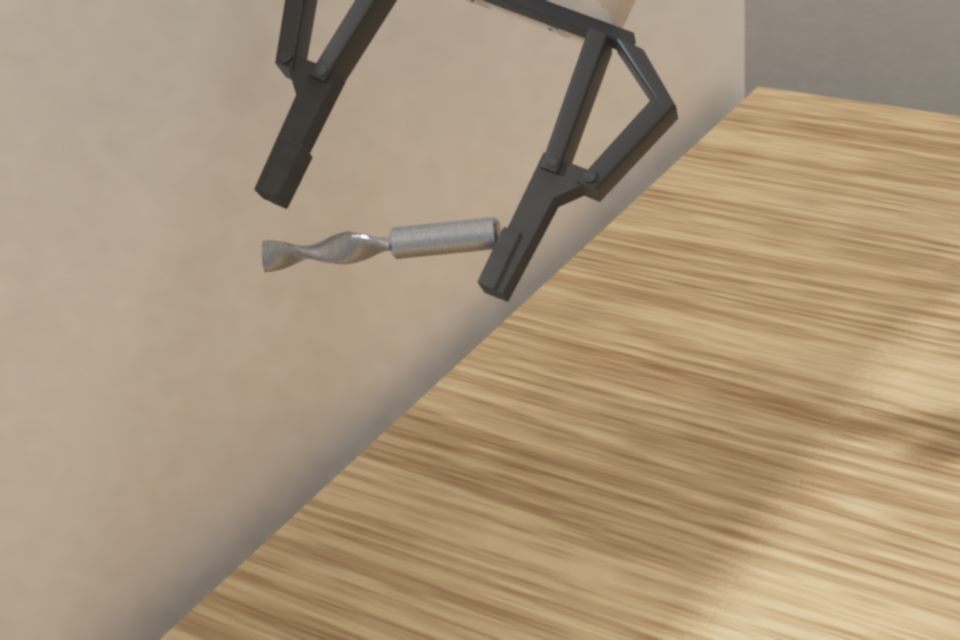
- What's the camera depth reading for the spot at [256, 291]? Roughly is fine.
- Close to 678 mm.
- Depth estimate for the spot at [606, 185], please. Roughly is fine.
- Roughly 571 mm.
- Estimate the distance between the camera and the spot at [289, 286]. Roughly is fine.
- Somewhere near 697 mm.
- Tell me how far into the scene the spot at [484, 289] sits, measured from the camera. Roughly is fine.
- Depth: 572 mm.
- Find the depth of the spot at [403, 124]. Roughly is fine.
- It's 746 mm away.
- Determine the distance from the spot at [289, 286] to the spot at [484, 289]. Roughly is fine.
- It's about 150 mm.
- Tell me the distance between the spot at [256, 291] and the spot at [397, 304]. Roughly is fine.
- Roughly 110 mm in a straight line.
